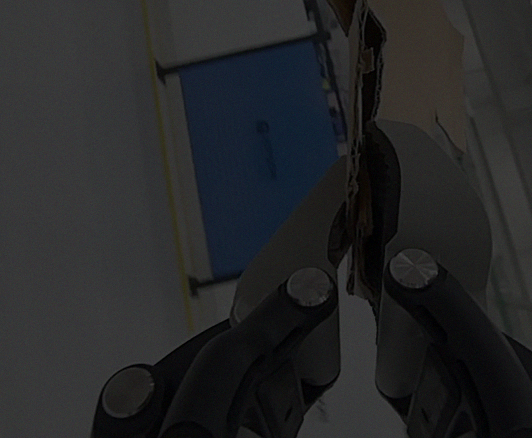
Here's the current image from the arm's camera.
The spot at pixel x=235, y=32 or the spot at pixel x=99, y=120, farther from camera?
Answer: the spot at pixel x=235, y=32
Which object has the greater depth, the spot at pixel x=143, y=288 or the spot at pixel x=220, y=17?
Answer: the spot at pixel x=220, y=17
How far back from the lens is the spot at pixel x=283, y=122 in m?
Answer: 3.20 meters
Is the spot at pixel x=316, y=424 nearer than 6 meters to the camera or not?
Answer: yes
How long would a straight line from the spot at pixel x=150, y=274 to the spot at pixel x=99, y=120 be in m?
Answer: 0.76 meters
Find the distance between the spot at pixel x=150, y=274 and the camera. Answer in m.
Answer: 2.54 meters
